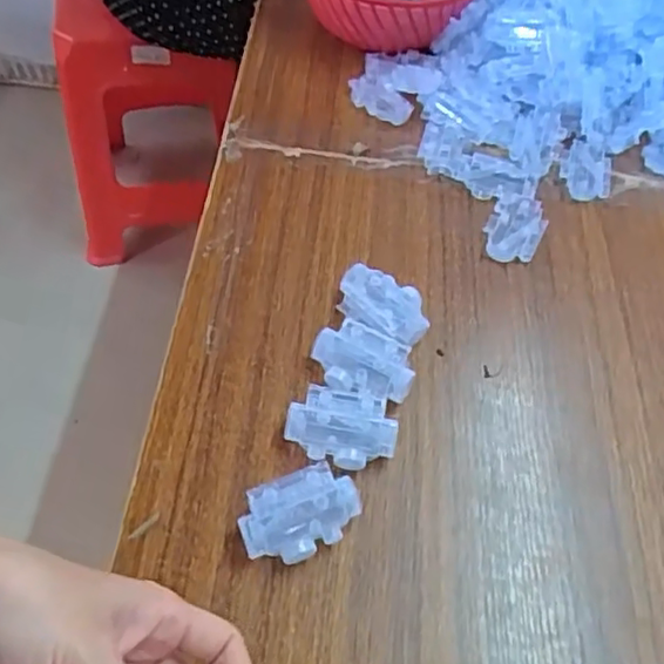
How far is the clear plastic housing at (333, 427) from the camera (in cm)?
44.3
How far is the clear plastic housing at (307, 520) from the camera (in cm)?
40.9
